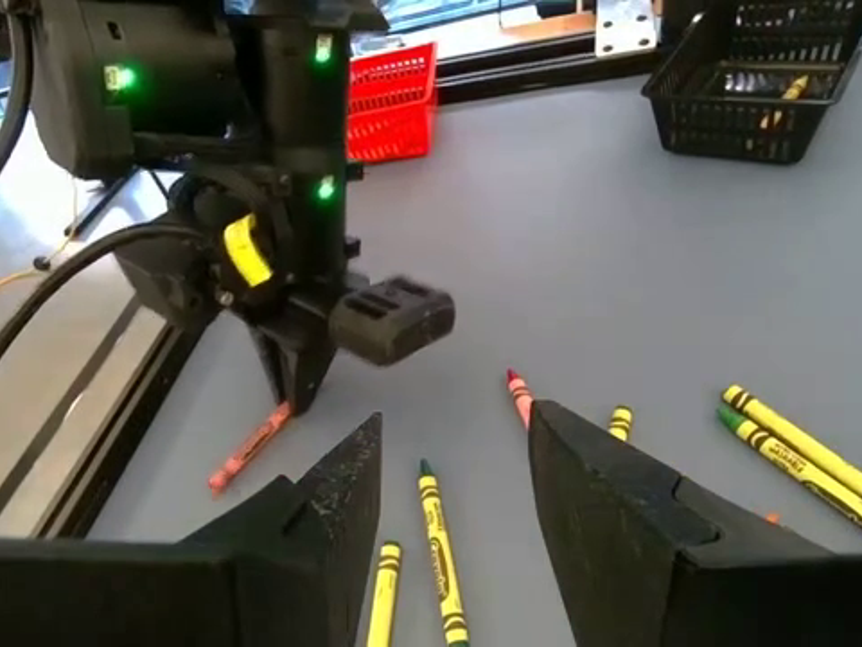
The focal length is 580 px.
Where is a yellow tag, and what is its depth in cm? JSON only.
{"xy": [241, 252], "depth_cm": 25.1}
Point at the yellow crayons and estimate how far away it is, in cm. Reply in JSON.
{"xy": [805, 468], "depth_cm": 24.0}
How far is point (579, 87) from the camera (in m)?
0.525
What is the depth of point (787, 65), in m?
0.452
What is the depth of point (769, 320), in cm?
30.3
